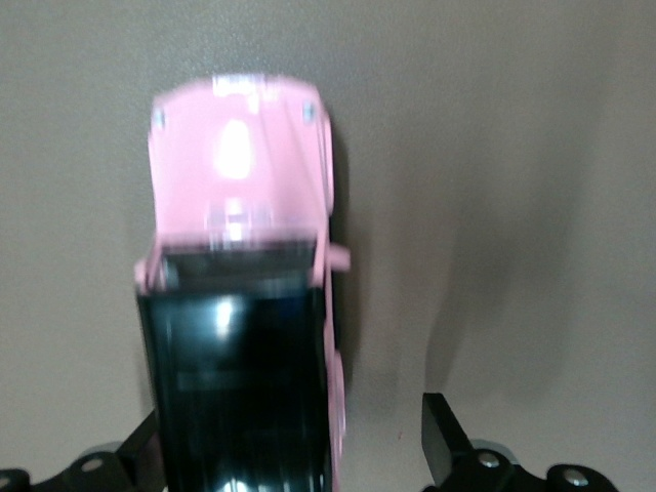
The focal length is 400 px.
How far is the jeep at pixel (241, 297) displaced sideways from the gripper fingers? 0.011 meters left
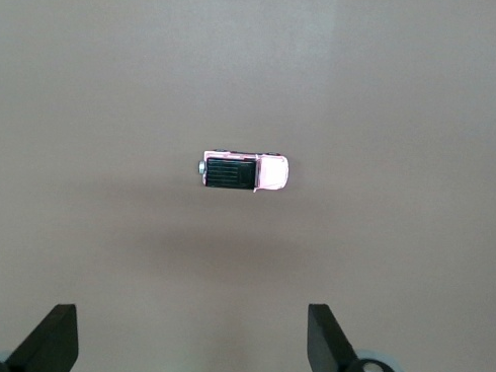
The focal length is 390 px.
How far is the pink jeep toy at pixel (244, 171) displaced sideways from the gripper fingers? 0.047 meters right
